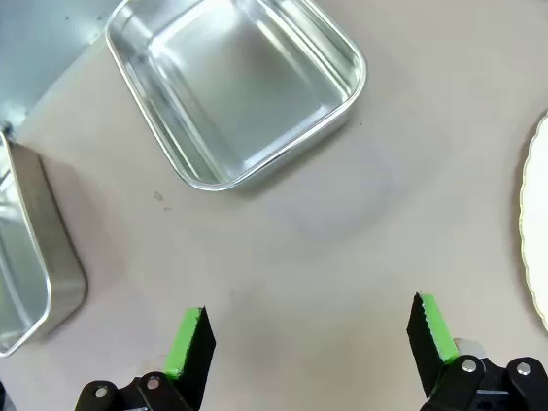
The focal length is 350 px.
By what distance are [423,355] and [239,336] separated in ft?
0.505

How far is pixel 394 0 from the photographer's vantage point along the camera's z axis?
9.57 inches

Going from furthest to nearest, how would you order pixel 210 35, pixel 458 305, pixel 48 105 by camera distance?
pixel 48 105, pixel 210 35, pixel 458 305

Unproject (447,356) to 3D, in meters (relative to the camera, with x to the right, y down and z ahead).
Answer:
(0.054, 0.047, 0.094)

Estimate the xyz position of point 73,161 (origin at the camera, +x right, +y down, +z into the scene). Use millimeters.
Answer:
(-183, -41, 284)

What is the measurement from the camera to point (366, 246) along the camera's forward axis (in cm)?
22.8

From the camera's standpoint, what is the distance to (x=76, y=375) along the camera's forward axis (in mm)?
264

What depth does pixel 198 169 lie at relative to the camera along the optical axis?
0.225m

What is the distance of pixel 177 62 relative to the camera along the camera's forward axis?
0.874ft

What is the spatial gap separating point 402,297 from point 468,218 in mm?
71

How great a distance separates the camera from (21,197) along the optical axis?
233 mm

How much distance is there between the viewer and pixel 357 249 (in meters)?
0.229

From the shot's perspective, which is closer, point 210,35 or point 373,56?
point 373,56

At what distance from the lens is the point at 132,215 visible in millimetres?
265

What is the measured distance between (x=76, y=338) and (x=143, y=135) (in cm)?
19.0

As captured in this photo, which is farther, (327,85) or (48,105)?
(48,105)

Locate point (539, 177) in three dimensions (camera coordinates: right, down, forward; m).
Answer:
(0.183, -0.021, 0.194)

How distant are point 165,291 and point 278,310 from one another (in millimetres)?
87

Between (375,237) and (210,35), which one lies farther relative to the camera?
(210,35)

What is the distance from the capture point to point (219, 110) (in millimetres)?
257

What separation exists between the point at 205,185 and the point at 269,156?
0.130ft

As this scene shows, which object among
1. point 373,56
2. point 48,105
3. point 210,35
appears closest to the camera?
point 373,56

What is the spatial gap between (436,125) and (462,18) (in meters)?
0.103
